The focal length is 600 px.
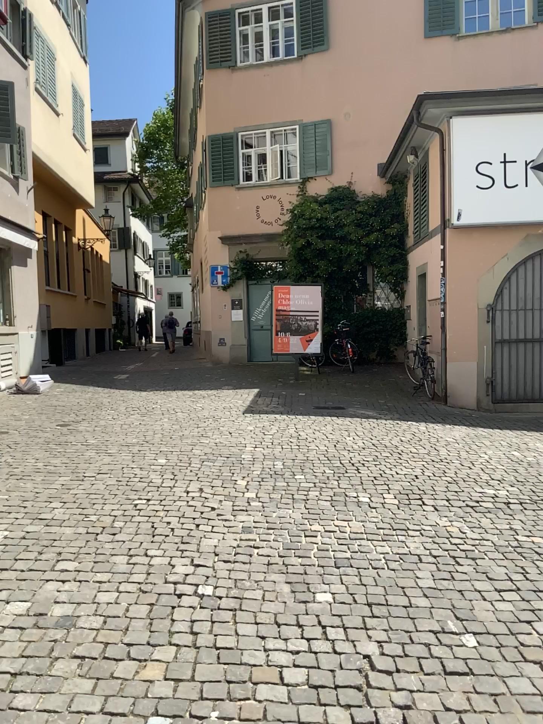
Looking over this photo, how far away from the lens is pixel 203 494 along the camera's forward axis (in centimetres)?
464

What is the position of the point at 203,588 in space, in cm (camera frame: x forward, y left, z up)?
(311, 36, -118)

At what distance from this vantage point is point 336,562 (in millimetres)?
3502

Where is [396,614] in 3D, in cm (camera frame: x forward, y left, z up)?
(293, -60, -123)

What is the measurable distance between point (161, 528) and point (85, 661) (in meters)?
1.47

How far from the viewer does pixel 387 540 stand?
3.89 meters

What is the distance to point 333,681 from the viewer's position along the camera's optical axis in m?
2.38

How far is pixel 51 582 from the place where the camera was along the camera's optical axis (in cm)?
314

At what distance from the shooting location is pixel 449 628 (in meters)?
2.81

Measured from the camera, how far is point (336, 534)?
13.0 feet

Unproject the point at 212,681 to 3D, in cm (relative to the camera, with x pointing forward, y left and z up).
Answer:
(234, 24, -125)

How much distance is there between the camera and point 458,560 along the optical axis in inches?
141

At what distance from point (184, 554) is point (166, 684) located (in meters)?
1.21

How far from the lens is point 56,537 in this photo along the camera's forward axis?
3.73 metres
